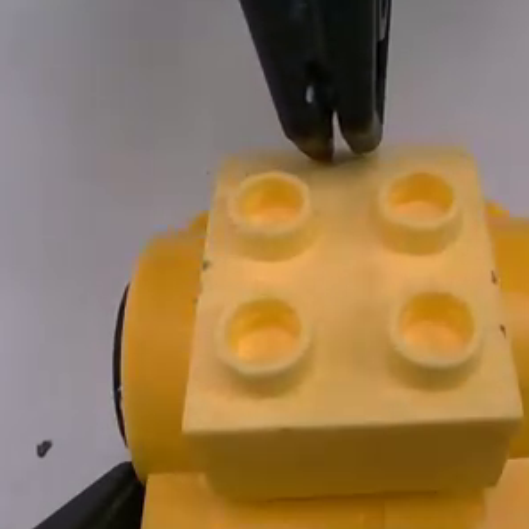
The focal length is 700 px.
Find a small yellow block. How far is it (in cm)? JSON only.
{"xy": [355, 371], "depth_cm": 6.9}
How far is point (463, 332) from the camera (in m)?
0.07
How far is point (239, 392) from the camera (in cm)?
6.8
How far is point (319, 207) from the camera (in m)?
0.08
